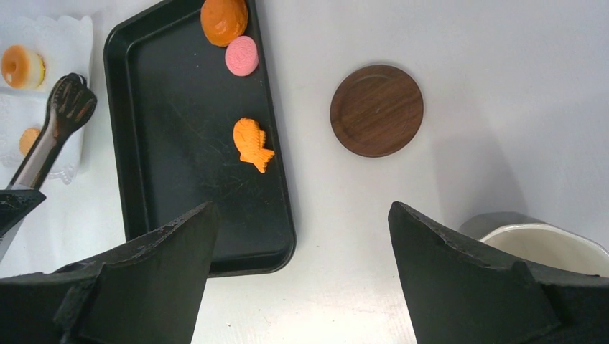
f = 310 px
(1) If a tag for the gripper must sit beside it facing the pink cookie, should it go on the gripper's right or left side?
1) left
2) right
Solution: 1)
(2) From the wrist camera's view, on which side of the gripper, left or right, could another object sit without sharing the pink cookie's side?
1) right
2) left
Solution: 1)
